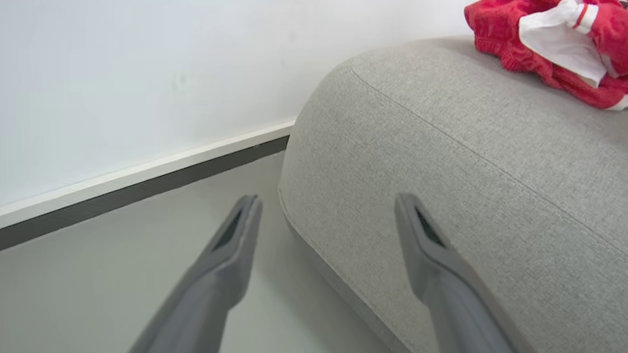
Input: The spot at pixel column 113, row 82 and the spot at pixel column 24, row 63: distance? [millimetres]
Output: 92 mm.
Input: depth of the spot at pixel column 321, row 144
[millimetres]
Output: 372 mm.
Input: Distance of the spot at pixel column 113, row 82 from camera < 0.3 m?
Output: No.
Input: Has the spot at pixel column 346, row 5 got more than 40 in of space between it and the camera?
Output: No.
